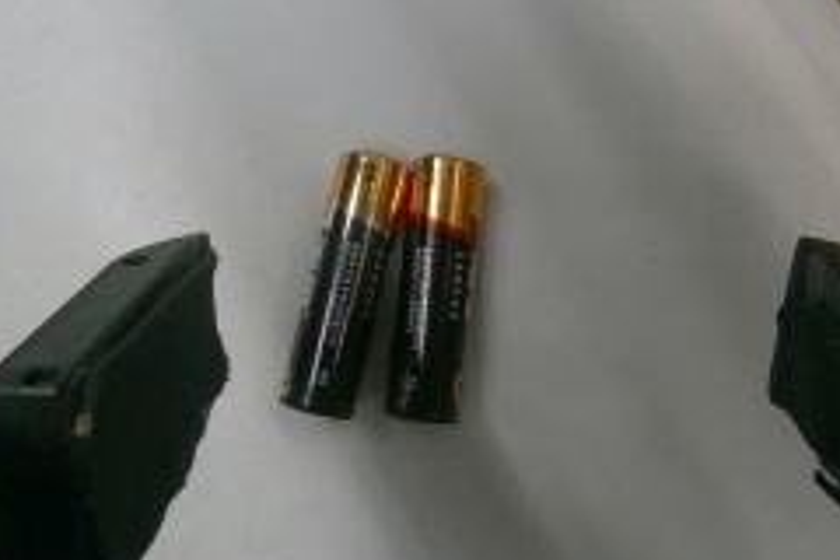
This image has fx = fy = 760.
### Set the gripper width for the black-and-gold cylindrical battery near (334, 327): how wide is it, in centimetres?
1.2 cm.

